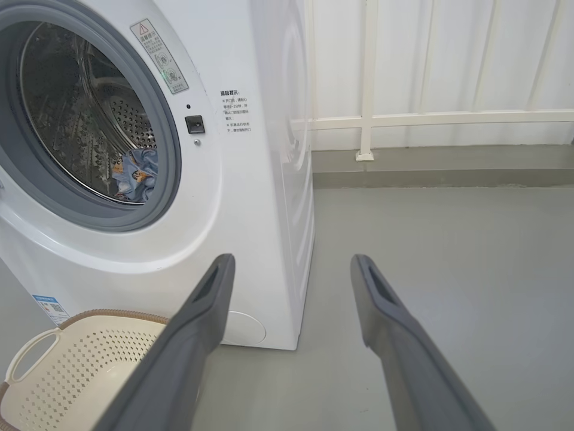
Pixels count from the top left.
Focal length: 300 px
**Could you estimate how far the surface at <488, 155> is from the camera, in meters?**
1.12

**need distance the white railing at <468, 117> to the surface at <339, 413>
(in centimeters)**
106

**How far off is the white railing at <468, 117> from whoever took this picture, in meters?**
1.06

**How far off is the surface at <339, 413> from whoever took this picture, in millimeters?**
487

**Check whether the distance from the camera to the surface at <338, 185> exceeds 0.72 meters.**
Yes.

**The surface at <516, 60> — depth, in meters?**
0.99

